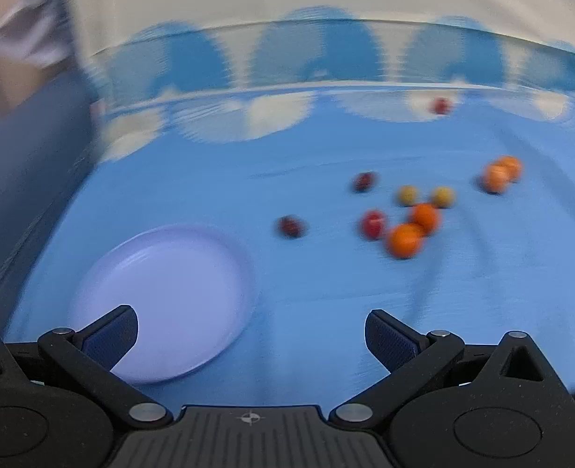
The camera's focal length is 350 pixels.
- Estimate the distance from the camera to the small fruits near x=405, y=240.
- 35.3 centimetres
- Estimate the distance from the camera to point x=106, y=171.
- 56.6 centimetres
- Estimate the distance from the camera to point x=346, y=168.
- 48.7 centimetres
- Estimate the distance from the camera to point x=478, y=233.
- 37.1 centimetres
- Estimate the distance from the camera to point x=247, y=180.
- 49.8 centimetres
